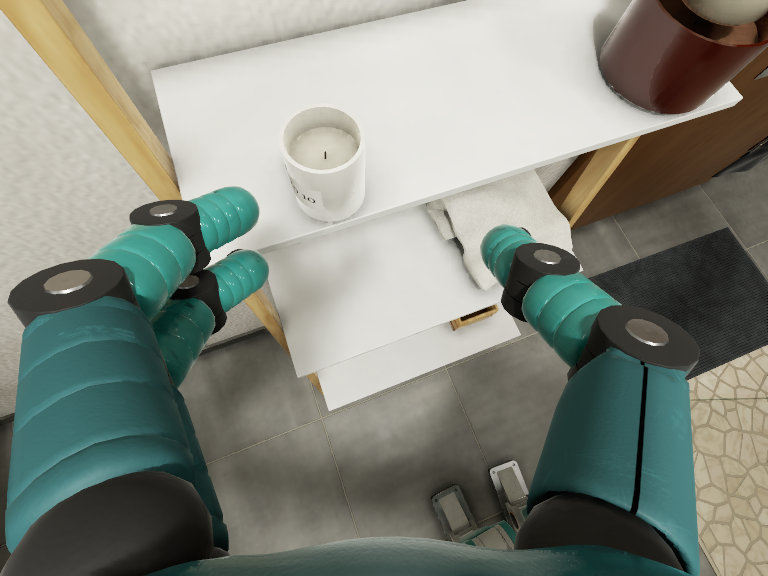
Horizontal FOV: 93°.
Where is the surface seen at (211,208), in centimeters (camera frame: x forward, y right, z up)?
(10.2, -4.9, 2.3)

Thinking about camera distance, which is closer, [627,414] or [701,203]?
[627,414]

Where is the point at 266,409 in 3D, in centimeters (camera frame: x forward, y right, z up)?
(119.9, -39.0, -40.3)

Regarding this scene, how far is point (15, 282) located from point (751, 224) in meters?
2.35

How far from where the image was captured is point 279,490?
3.698ft

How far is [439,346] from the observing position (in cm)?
99.8

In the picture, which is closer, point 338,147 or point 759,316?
point 338,147

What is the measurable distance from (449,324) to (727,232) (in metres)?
1.37

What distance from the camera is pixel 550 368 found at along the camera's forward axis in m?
1.29

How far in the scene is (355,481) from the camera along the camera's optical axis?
1.15 m

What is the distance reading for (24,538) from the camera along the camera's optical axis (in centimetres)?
3.6

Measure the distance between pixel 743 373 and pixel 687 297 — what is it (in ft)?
1.04

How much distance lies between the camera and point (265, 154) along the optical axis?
32.9cm

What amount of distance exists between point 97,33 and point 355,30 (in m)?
0.23

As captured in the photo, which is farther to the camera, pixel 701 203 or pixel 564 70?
pixel 701 203

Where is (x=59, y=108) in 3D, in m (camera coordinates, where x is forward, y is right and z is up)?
(0.357, -0.320, 0.177)

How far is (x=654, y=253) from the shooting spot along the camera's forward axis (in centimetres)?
146.0

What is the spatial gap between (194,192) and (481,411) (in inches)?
45.68

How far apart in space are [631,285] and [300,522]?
1.45 meters

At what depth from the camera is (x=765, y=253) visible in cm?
148.7

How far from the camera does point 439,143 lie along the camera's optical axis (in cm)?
34.2

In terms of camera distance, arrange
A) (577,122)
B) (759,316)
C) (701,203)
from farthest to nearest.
(701,203) → (759,316) → (577,122)

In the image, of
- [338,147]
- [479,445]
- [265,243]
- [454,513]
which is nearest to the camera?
[338,147]
